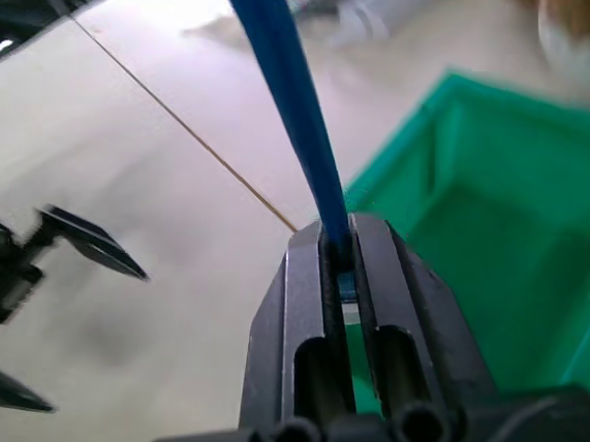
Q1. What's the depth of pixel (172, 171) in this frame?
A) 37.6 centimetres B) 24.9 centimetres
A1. A

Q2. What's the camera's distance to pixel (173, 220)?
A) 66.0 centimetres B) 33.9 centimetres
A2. B

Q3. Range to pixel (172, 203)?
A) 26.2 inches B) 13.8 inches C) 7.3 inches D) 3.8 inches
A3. B

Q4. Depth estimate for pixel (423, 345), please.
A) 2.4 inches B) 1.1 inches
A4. A

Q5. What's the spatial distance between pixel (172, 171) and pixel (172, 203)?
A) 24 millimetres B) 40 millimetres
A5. B

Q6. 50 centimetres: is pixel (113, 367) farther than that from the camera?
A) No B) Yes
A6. A

